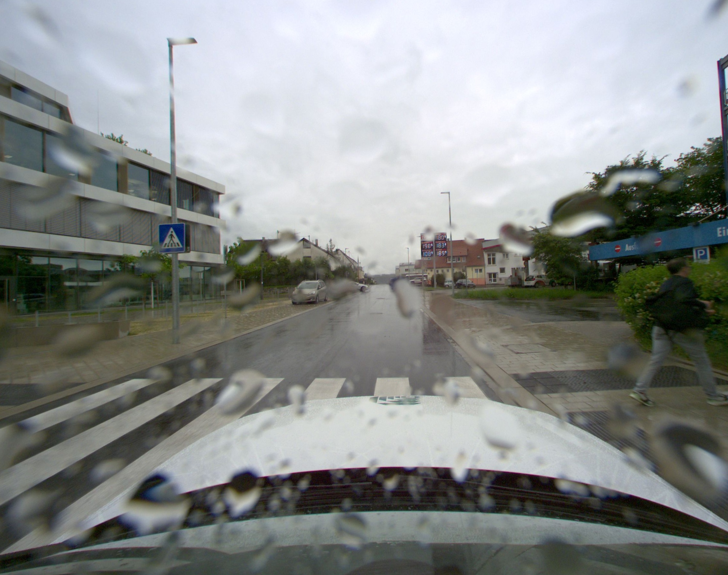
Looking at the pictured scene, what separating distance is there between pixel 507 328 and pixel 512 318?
2.07 meters

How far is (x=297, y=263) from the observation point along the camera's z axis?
5527cm

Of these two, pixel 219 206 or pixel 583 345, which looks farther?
pixel 219 206

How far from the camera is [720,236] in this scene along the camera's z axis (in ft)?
39.6

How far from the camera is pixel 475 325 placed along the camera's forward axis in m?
9.54

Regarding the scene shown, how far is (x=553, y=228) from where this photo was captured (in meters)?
22.7

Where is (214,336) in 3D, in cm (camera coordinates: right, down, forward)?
(-417, 136, 924)

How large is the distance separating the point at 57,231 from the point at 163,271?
8.22 meters

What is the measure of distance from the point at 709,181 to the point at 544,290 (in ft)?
44.3

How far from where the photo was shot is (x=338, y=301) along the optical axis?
23.8m

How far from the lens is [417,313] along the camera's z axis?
43.0 m

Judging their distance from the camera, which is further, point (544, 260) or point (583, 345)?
point (544, 260)

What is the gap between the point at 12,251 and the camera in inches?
900

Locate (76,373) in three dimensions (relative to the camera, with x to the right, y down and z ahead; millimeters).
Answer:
(-4870, 1434, 5822)

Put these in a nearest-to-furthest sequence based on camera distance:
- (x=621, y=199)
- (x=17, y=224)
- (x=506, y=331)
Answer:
(x=506, y=331) → (x=621, y=199) → (x=17, y=224)

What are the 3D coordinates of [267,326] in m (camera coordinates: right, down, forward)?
(-3.29, 1.34, 11.22)

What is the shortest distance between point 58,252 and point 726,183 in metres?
46.8

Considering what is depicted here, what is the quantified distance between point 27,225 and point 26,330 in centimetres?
2056

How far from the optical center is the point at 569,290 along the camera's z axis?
801 inches

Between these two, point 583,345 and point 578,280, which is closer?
point 583,345

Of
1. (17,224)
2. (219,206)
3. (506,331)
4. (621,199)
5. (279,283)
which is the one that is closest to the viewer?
(506,331)

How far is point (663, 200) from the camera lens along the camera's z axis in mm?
19652

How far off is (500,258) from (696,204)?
39.3m
